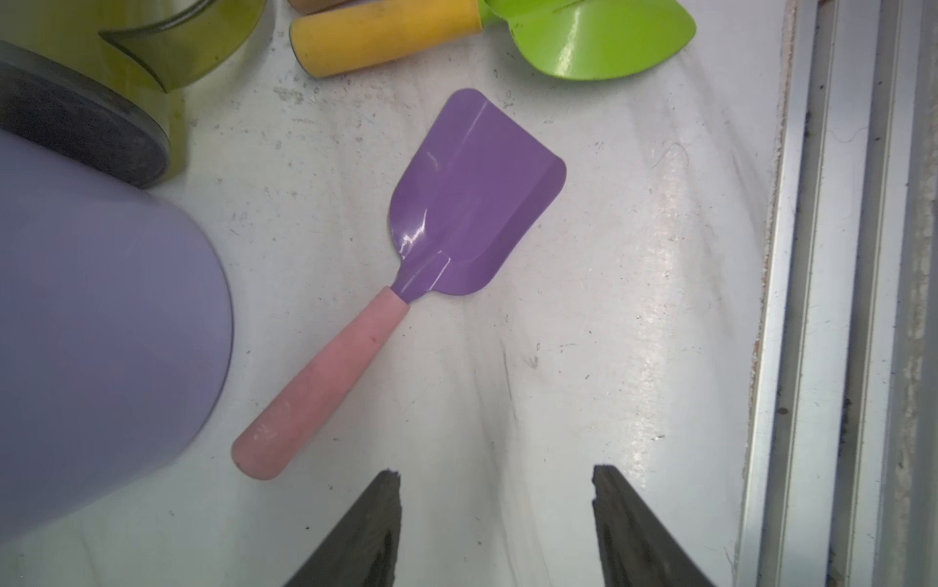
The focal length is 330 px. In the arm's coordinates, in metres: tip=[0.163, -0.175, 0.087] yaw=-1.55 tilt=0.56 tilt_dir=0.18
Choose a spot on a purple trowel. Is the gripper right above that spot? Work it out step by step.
Purple trowel: at (472, 204)
Spot straight below the gripper: (497, 412)
Gap right in the image ≈ -0.012 m
Gap up in the image ≈ 0.101 m
Image right, in the arm's axes = (cos(yaw), sin(yaw)) = (cos(-1.55), sin(-1.55)) = (0.021, -1.000)
Image up, in the arm's axes = (-sin(yaw), cos(yaw)) = (1.000, 0.021)
Move = gap right · image right + gap up · image up = -0.012 · (0.021, -1.000) + 0.101 · (1.000, 0.021) = (0.101, 0.014) m
New position = tip + move = (0.163, -0.175) + (0.101, 0.014) = (0.264, -0.161) m
Distance to move = √(0.101² + 0.014²) = 0.102 m
Lined up (within 0.02 m)? 0.102 ≥ 0.02, so no
